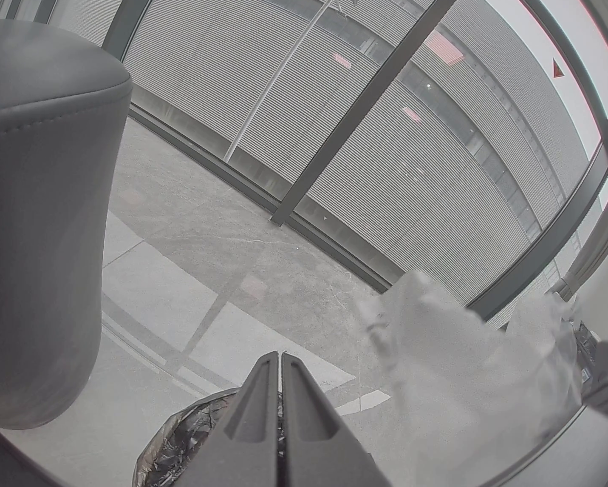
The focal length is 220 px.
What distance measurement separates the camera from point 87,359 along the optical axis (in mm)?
185

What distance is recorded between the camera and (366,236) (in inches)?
48.84

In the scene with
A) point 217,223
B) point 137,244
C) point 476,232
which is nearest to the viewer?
point 137,244

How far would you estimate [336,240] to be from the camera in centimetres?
127.5

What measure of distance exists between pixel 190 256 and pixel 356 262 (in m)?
0.93

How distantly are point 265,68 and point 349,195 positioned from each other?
2.530 feet

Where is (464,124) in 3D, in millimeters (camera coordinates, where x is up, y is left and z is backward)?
(577, -816, -890)

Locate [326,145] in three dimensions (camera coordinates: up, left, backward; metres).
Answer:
(0.435, -0.107, -0.936)

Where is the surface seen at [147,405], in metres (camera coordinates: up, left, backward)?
(-0.295, 0.269, -0.277)

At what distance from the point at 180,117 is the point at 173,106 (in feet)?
0.27

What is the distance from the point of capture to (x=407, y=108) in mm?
900

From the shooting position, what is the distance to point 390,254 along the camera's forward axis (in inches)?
50.16

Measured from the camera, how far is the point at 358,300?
1.07 metres

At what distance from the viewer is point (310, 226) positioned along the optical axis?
1.22 metres

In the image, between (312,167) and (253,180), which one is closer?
(312,167)

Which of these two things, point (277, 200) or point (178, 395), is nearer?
point (178, 395)

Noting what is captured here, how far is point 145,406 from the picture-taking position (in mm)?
274

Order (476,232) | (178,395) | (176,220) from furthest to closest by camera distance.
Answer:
(476,232) → (176,220) → (178,395)

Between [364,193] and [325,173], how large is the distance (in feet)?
0.74

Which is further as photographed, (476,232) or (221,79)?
(476,232)

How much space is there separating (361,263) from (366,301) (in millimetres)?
260

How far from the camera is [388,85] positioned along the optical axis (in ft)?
2.58

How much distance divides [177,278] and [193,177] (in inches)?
23.94
